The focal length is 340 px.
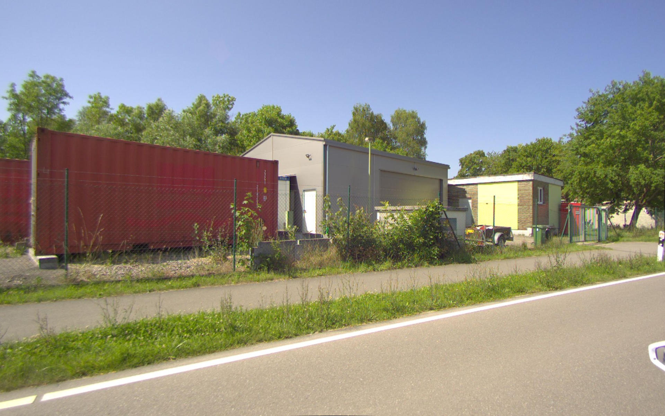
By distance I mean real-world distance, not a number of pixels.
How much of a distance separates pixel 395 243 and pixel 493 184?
54.3 ft

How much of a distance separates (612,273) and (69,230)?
12.8m

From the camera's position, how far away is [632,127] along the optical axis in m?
27.2

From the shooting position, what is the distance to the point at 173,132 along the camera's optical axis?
3624cm

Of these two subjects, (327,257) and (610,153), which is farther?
(610,153)

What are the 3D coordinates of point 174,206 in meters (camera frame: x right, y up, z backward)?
(-4.28, 0.09, -9.09)

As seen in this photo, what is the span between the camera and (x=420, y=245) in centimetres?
1002

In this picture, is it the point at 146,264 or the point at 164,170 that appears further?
the point at 164,170

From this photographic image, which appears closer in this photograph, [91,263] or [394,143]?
[91,263]

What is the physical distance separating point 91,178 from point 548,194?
26755 mm

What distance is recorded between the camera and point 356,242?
9166 mm

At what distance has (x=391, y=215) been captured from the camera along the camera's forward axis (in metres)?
10.3

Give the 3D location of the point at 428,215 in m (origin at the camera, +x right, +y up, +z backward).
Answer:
(2.85, -0.14, -10.39)

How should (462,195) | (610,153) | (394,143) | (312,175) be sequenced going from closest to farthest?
(312,175) → (462,195) → (610,153) → (394,143)

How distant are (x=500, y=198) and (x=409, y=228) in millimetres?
15224

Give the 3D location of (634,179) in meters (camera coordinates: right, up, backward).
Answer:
(26.01, 2.56, -29.63)

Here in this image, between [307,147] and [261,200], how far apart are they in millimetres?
6928

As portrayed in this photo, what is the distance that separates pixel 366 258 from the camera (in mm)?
9137

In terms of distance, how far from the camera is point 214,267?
302 inches

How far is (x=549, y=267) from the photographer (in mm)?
7730

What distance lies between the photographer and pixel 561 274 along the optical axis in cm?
770

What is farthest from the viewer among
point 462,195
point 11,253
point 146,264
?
point 462,195

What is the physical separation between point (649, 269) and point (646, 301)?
4.80 meters
